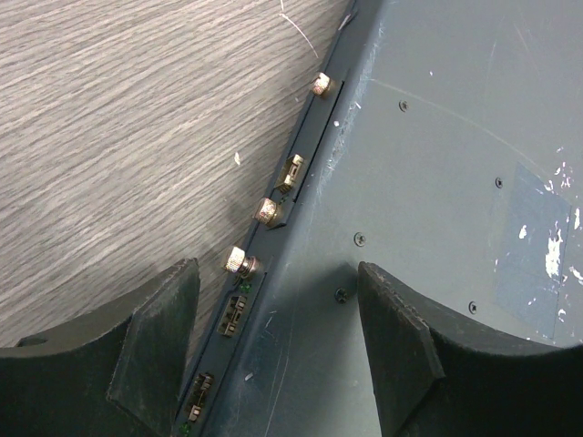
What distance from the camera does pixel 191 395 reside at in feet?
0.460

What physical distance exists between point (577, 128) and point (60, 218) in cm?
28.9

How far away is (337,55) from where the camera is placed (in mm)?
196

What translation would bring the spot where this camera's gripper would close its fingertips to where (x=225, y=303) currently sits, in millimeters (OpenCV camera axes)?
(-21, 16, 11)

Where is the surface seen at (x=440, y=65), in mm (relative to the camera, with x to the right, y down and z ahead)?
(74, -76, 196)

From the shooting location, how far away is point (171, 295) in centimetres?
11.2

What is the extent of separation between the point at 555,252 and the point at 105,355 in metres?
0.230

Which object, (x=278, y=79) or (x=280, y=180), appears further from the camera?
(x=278, y=79)

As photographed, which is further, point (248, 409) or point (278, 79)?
point (278, 79)

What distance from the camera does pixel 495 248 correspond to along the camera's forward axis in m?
0.194

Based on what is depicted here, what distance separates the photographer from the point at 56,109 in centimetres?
15.2

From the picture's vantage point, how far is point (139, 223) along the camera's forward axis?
0.159 m

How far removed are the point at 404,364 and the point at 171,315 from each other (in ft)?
0.210

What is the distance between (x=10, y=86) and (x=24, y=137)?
20 mm

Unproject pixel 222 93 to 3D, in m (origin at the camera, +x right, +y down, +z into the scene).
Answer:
(-0.033, -0.059, 0.185)

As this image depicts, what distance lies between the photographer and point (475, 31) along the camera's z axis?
214 millimetres

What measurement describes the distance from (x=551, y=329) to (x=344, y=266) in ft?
0.429

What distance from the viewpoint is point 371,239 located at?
161 millimetres

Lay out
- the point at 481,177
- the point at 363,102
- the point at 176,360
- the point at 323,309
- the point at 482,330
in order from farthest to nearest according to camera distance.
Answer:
the point at 481,177
the point at 363,102
the point at 323,309
the point at 176,360
the point at 482,330

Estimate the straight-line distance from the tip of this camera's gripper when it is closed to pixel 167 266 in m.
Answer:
0.047

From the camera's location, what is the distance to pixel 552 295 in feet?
0.686

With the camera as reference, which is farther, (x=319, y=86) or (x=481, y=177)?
(x=481, y=177)

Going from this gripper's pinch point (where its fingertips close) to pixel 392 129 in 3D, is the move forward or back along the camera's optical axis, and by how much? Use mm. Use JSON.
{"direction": "forward", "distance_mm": 25}

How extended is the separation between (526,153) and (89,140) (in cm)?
22.0

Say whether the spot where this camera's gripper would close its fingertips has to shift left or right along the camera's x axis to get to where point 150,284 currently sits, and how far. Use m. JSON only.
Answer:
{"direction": "left", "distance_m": 0.035}

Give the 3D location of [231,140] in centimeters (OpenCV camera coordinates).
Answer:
(-2.8, -3.6, 18.4)

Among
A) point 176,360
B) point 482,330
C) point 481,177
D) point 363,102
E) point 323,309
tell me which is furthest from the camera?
point 481,177
